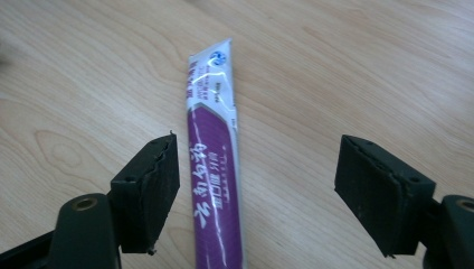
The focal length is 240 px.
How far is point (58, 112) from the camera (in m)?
0.192
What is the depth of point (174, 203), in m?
0.172
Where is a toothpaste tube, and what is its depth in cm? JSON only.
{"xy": [209, 96], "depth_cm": 18.9}
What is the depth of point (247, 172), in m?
0.185
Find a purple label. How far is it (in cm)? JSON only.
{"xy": [219, 253], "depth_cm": 14.0}
